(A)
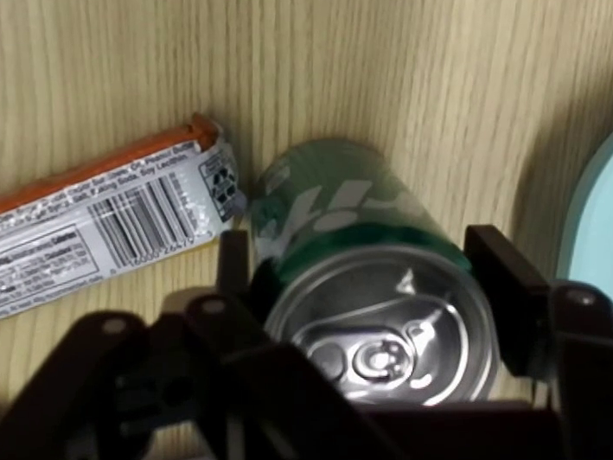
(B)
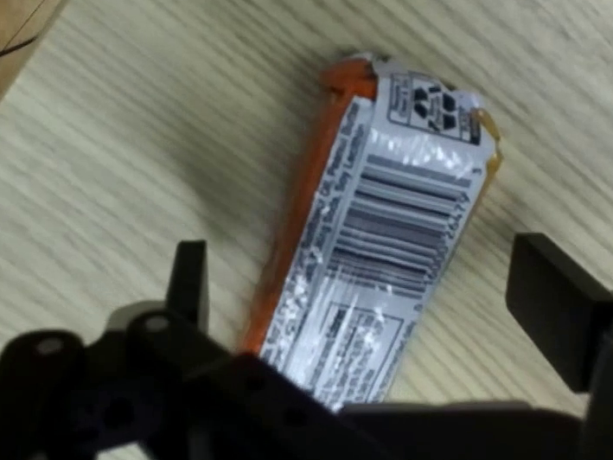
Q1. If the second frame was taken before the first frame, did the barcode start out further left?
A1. No

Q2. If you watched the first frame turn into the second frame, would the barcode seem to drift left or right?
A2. Right

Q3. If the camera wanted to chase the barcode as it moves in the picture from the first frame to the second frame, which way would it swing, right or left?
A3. Right

